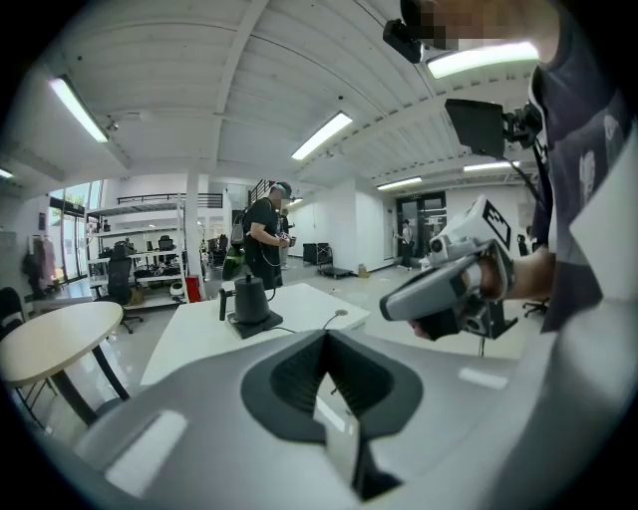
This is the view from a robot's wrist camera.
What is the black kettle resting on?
A dark base on the white table
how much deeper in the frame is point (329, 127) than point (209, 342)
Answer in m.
about 1.09 metres
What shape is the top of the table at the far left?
The tabletop at the far left is round.
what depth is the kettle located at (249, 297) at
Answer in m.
about 0.48 metres
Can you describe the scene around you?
I'm in a bright, white-walled indoor space with long ceiling lights, tables, office chairs and metal shelves along one side. A dark kettle stands on a white table ahead of me, and a person wearing a cap and dark clothes stands behind it. Another person is close by on the right, with a grey and white device at their hand.
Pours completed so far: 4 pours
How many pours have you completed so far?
4 pours
